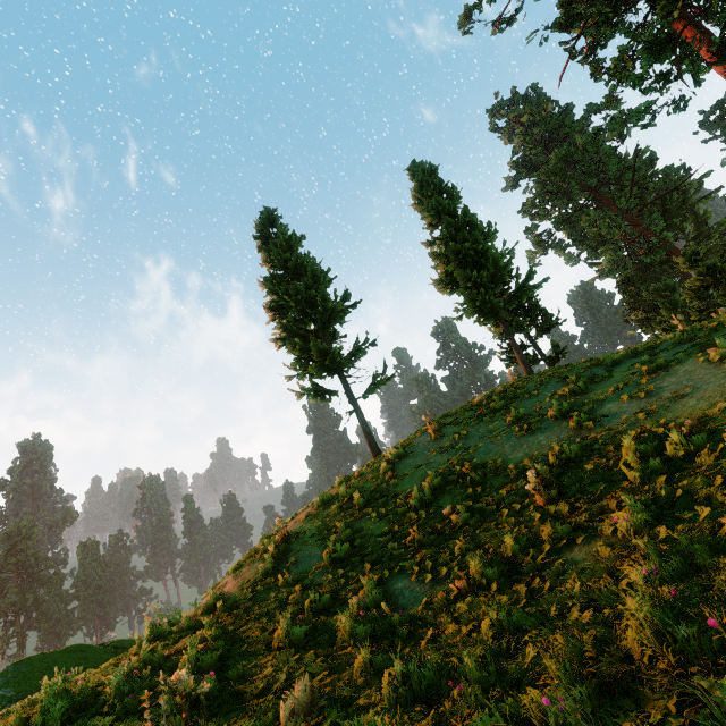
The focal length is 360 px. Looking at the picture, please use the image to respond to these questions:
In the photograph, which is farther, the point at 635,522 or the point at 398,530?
the point at 398,530

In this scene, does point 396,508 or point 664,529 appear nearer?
point 664,529

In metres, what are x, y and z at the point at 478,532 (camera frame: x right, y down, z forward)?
(2.32, 3.42, 7.32)

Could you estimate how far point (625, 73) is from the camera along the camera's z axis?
19031 mm

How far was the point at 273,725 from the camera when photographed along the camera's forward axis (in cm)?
361

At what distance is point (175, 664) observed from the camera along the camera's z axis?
620 cm

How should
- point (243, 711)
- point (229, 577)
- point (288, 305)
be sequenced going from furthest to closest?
point (288, 305) > point (229, 577) > point (243, 711)

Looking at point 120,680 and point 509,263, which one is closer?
point 120,680

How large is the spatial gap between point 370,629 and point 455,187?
23790mm

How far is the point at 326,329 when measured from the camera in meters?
18.9

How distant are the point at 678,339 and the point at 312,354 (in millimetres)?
13088

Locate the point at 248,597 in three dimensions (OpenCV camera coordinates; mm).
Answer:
(-2738, 5626, 8719)

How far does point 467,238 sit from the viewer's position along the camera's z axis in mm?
20266

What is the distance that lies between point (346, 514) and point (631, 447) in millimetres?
7543

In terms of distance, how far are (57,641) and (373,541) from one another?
98.0m

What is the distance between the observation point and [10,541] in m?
71.4

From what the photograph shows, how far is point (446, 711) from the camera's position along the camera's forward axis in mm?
2627

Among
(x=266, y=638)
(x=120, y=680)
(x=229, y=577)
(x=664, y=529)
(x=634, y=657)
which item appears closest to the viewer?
(x=634, y=657)

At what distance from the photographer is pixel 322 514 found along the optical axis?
11.9 m

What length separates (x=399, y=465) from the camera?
486 inches

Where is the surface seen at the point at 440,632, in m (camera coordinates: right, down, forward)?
(0.95, 3.29, 4.44)

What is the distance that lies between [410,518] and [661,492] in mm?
5564

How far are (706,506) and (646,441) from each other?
2328 millimetres
